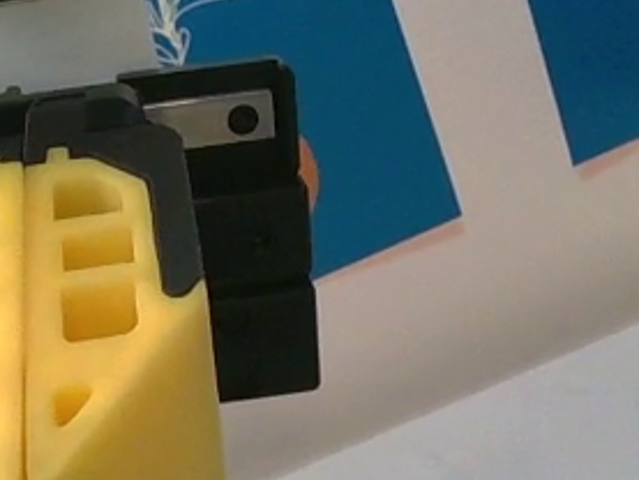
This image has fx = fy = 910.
Now determine: pixel column 294, row 125 or pixel column 607, row 462, which is farther from the camera? Reply in plain English.
=> I think pixel column 607, row 462.
Now determine: pixel column 93, row 183 or pixel column 282, row 116, which is farther from the camera? Reply in plain English.
=> I think pixel column 282, row 116.
How far is pixel column 520, row 414 from where the picture was taken, in centimeters? Reply in plain English.
=> Its depth is about 77.2 centimetres.
